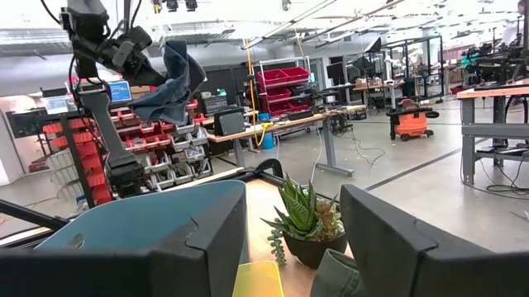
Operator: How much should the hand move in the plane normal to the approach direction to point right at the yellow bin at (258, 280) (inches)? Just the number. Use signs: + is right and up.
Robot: [-0.7, -7.9]
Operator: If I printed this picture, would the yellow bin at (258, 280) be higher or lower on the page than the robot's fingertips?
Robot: lower
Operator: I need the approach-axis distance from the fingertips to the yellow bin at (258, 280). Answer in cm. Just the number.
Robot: 14.4
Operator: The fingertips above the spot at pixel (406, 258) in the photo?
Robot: yes
